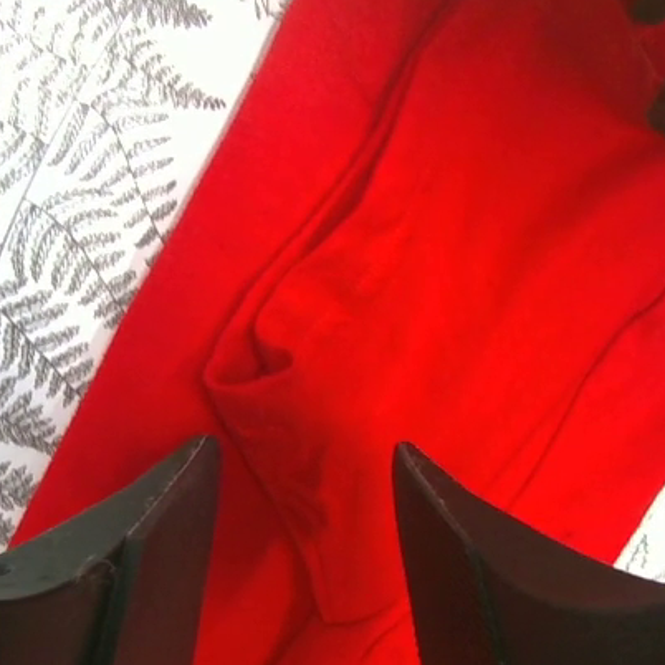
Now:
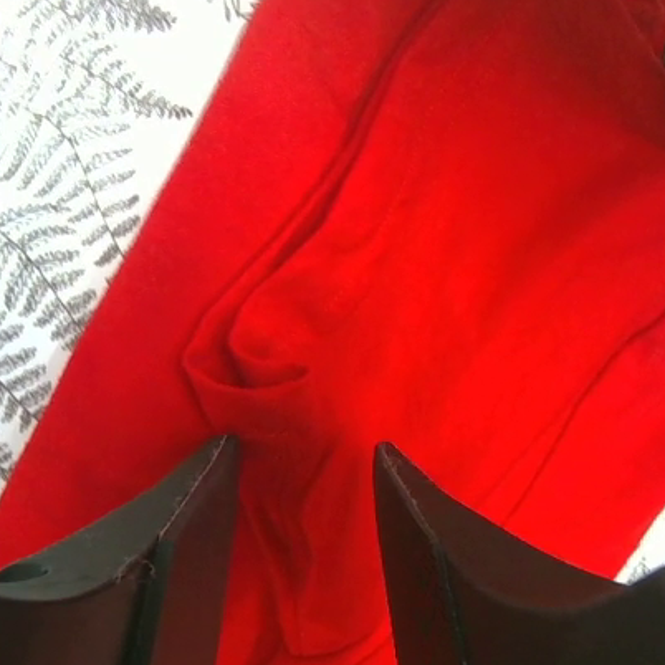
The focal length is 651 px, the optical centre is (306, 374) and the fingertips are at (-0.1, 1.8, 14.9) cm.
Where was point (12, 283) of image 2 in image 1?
[58, 263]
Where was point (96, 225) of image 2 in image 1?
[137, 209]
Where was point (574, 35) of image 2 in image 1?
[575, 32]
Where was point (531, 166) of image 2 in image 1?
[538, 154]
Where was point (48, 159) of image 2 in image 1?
[93, 146]
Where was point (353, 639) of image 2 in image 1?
[382, 606]
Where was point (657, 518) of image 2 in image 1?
[656, 498]
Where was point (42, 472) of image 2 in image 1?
[85, 445]
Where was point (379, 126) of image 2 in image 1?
[403, 115]
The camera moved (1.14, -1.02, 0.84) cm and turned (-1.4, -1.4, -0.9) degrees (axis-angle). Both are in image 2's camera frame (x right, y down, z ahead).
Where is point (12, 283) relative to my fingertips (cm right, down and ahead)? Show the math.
In image 1: (58, 263)
Lens distortion: small
Without the rotation = (58, 263) rotated by (1.4, 1.4, 0.9) degrees = (77, 244)
Shift in x = 77 − 12 = 65 px
Pixels from centre = 77 − 306 = -229 px
Depth = (focal length × move right − pixels from centre × move ahead) ÷ shift = (651 × 1.14 − (-229) × 0.84) ÷ 65 = (742.14 − (-192.36)) ÷ 65 = 934.5 ÷ 65 = 14.4 cm
Right of the camera = (x − centre x) × depth ÷ focal length = (12 − 306) × 14.4 ÷ 651 = -6.5 cm
Down from the camera = (y − centre y) × depth ÷ focal length = (283 − 374) × 14.4 ÷ 651 = -2.0 cm
Offset = (right, down, depth) − fingertips = (-6.5, -2.0, 14.4) − (-0.1, 1.8, 14.9) = (-6.4, -3.8, -0.5) cm
Would closing now pinch that exact spot? no
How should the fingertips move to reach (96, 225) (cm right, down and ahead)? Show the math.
In image 1: (137, 209)
Lens distortion: small
Without the rotation = (137, 209) rotated by (1.4, 1.4, 0.9) degrees = (156, 190)
Shift in x = 156 − 96 = 60 px
Pixels from centre = 156 − 306 = -150 px
Depth = (focal length × move right − pixels from centre × move ahead) ÷ shift = (651 × 1.14 − (-150) × 0.84) ÷ 60 = (742.14 − (-126)) ÷ 60 = 868.14 ÷ 60 = 14.5 cm
Right of the camera = (x − centre x) × depth ÷ focal length = (96 − 306) × 14.5 ÷ 651 = -4.7 cm
Down from the camera = (y − centre y) × depth ÷ focal length = (225 − 374) × 14.5 ÷ 651 = -3.3 cm
Offset = (right, down, depth) − fingertips = (-4.7, -3.3, 14.5) − (-0.1, 1.8, 14.9) = (-4.6, -5.1, -0.4) cm
Would closing now pinch that exact spot? no
